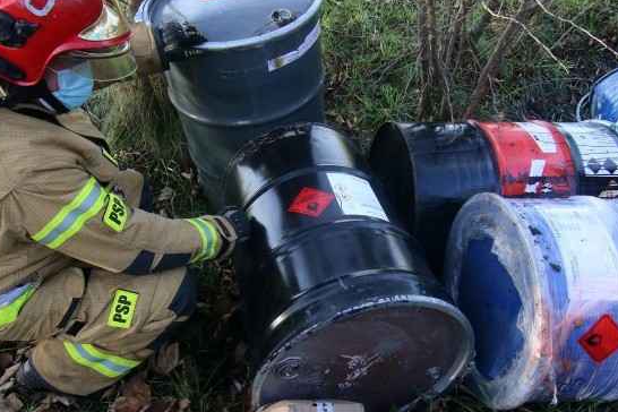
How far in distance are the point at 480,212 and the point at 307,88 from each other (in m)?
1.13

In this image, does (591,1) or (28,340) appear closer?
(28,340)

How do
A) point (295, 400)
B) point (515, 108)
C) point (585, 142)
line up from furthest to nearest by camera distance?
1. point (515, 108)
2. point (585, 142)
3. point (295, 400)

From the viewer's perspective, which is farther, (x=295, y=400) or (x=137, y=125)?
(x=137, y=125)

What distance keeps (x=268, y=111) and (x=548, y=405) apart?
1793 mm

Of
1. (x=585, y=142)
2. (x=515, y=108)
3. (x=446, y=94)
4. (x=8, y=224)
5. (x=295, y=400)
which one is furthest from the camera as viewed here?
(x=515, y=108)

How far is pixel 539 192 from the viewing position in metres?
2.61

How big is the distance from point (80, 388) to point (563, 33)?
11.9 ft

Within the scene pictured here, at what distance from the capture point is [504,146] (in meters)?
2.65

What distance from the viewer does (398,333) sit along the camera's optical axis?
83.9 inches

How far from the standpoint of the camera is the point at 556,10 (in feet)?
13.5

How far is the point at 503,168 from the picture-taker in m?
2.60

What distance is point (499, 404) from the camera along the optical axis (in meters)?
2.22

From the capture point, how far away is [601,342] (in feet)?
6.49

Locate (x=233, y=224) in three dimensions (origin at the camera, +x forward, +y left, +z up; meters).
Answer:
(2.43, 0.31, -0.08)

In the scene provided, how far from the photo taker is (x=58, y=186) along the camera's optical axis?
6.31 feet

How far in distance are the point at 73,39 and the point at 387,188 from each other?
1548 millimetres

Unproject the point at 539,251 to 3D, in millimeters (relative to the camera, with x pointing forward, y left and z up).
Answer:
(1960, -767, -154)

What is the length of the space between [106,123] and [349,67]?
1652 millimetres

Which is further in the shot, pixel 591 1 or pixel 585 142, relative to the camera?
pixel 591 1

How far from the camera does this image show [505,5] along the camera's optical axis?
386 centimetres

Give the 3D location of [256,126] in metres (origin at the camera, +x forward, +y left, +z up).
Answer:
(2.90, 0.26, 0.39)

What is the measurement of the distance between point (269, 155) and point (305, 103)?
555 millimetres
